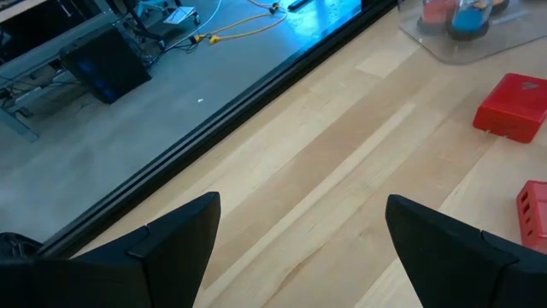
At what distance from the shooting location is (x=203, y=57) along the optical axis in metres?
2.476

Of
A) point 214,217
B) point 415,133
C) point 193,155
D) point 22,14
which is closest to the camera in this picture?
point 214,217

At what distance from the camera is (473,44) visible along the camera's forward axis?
34.1 centimetres

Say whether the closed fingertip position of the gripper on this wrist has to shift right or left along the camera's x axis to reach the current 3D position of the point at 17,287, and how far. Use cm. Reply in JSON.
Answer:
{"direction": "left", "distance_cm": 4.4}

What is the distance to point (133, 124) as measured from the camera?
2083mm

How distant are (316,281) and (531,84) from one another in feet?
0.851

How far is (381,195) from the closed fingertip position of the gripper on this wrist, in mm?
164

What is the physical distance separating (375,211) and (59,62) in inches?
121.88

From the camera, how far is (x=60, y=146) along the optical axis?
2179 millimetres

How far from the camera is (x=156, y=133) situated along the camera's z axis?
1.922 meters

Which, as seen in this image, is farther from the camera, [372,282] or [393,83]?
[393,83]

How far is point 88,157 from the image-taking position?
6.466 ft

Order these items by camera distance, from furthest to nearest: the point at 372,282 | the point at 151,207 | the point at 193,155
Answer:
the point at 193,155 > the point at 151,207 > the point at 372,282

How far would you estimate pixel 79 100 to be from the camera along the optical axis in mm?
2636

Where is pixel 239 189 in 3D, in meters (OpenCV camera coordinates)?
(-0.039, 0.035, 0.299)

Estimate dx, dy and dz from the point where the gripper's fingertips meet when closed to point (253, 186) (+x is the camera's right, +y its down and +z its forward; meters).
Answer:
(-0.034, 0.012, 0.186)

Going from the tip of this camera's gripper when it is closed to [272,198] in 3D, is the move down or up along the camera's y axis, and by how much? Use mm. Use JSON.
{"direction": "down", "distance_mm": 22}

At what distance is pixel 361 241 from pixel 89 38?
2.672 m

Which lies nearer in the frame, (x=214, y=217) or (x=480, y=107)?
(x=214, y=217)

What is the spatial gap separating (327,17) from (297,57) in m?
2.217

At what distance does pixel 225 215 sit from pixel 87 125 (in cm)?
252.9

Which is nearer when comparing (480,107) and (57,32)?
(480,107)

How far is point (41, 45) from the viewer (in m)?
2.128

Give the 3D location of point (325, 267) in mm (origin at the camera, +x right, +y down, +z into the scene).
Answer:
(40, 89, 222)

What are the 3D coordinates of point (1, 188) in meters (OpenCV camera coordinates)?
(-2.025, 0.234, 2.021)

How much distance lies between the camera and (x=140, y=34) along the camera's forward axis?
2.872 m

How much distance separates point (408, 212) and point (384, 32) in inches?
15.89
